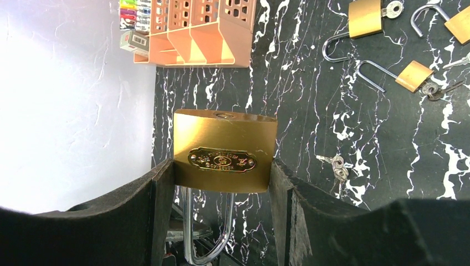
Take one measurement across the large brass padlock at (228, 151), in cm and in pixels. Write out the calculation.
True size ≈ 5.5 cm
Opposite edges: (173, 146), (272, 156)
Apparent size = √((272 − 173)² + (156 − 146)²) = 100 px
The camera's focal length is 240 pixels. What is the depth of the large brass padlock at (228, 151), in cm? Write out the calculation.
Depth = focal length × true size ÷ apparent size = 240 × 5.5 ÷ 100 = 13.2 cm
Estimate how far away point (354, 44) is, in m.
0.339
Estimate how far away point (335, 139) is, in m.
0.366
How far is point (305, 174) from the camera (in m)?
0.403
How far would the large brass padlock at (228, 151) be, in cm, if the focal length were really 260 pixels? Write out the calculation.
Depth = focal length × true size ÷ apparent size = 260 × 5.5 ÷ 100 = 14.3 cm
